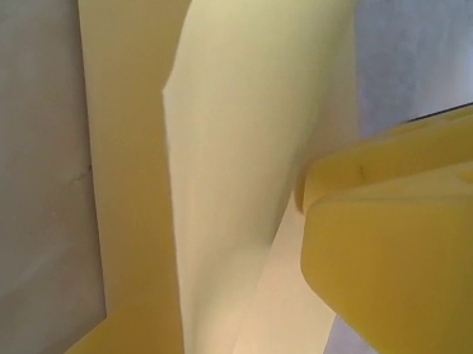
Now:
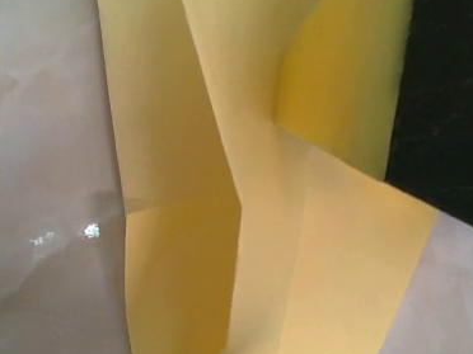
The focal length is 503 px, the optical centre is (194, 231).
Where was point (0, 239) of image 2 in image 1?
out of view
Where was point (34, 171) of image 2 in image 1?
out of view
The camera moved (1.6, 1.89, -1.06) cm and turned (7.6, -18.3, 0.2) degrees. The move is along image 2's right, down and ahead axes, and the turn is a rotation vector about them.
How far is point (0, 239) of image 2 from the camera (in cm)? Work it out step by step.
Match in image 1: out of view, so can't triangulate
Depth ~ 8.4 cm
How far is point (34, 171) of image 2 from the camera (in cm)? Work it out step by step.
Match in image 1: out of view, so can't triangulate
Depth ~ 8.7 cm
